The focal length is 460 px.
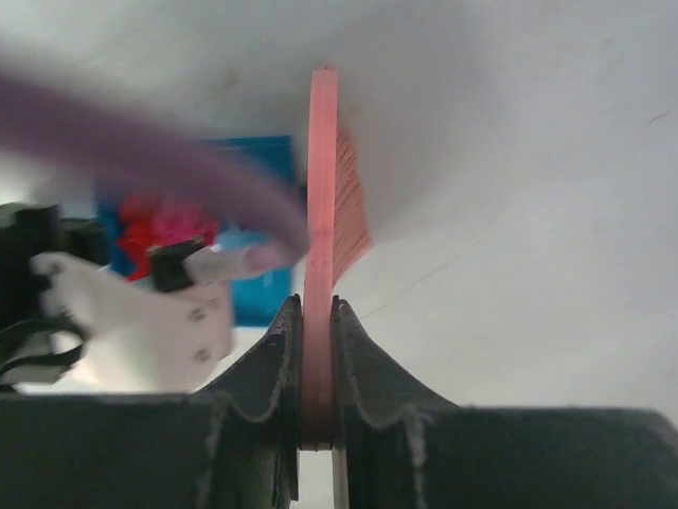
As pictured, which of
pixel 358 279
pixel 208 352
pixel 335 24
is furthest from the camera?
pixel 358 279

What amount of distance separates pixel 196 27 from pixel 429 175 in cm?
15.2

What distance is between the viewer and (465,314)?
307 mm

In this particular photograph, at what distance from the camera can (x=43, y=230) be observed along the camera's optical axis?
0.582ft

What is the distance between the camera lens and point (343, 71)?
0.248 meters

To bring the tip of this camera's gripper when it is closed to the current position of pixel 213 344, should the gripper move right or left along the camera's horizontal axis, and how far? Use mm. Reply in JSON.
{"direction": "left", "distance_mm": 48}

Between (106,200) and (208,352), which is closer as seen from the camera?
(208,352)

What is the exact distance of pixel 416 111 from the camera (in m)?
0.256

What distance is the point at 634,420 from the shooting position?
0.112 feet

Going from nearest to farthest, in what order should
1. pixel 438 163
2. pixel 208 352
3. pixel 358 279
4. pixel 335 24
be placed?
pixel 208 352
pixel 335 24
pixel 438 163
pixel 358 279

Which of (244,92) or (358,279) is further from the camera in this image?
(358,279)

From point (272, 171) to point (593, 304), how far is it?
0.223m

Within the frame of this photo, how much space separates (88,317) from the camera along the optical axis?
17.9 centimetres

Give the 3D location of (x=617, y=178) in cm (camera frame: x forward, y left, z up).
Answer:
(26.9, -16.1, 4.4)

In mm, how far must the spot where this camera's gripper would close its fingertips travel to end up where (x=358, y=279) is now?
150

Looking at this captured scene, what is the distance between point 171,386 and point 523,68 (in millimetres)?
235

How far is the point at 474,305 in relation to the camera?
0.999ft

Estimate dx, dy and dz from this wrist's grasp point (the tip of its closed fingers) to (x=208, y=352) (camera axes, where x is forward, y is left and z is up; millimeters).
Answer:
(46, 50, -25)

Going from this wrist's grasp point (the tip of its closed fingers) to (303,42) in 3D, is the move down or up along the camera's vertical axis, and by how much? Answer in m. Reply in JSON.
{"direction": "up", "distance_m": 0.130}

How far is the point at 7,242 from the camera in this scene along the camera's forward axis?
0.174 meters

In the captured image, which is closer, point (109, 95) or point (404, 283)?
point (109, 95)

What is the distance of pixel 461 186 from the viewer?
272 mm

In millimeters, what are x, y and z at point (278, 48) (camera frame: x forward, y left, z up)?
(244, 33, 111)

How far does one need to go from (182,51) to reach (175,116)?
0.035 m

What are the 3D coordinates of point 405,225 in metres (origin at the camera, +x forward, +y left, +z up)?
(0.283, -0.040, 0.018)

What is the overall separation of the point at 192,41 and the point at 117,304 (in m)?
0.152
